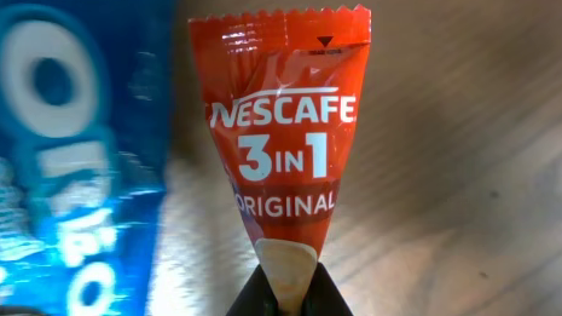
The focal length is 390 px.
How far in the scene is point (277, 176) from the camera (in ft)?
0.243

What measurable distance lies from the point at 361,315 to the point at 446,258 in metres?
0.050

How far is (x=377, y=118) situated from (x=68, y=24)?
4.61 inches

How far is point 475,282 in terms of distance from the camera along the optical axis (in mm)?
200

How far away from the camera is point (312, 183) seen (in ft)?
0.244

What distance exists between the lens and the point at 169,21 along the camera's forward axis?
0.367 ft

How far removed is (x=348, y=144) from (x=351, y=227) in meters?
0.099

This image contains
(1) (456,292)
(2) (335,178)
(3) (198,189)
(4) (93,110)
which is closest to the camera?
(2) (335,178)

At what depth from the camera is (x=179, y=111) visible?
138 mm

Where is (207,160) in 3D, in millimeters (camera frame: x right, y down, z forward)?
(-27, 1, 144)

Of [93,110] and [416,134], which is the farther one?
[416,134]

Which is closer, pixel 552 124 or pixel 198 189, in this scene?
pixel 198 189

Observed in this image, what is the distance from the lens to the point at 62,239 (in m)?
0.112

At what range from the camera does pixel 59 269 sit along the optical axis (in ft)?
0.373

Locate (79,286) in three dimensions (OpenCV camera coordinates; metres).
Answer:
(-0.059, 0.037, 0.116)

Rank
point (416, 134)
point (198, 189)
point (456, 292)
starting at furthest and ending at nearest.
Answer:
point (456, 292) > point (416, 134) > point (198, 189)

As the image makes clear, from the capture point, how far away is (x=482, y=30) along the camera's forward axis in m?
0.176

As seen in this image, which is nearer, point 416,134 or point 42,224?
point 42,224

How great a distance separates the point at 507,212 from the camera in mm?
199

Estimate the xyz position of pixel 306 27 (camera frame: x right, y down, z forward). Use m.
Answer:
(0.005, -0.024, 0.071)

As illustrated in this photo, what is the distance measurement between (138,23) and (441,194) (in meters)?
0.148

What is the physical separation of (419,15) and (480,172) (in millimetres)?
82

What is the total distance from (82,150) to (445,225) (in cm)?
15.9
